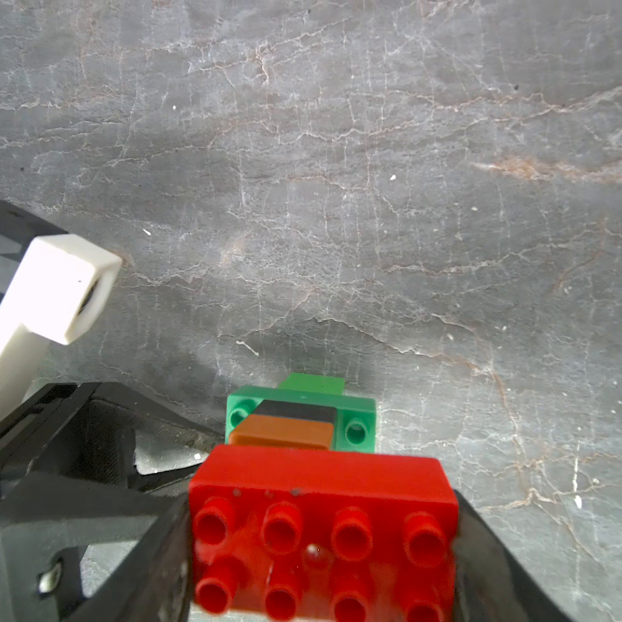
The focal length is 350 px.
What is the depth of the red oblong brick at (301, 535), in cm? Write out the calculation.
Physical size ≈ 6.0 cm
Opposite edges: (191, 527), (452, 547)
Size in the image = √((452 − 191)² + (547 − 527)²) = 262 px
Depth = focal length × physical size ÷ size in the image = 350 × 6.0 ÷ 262 = 8.0 cm
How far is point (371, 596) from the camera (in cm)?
8.0
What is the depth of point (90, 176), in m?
0.22
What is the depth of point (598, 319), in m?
0.18
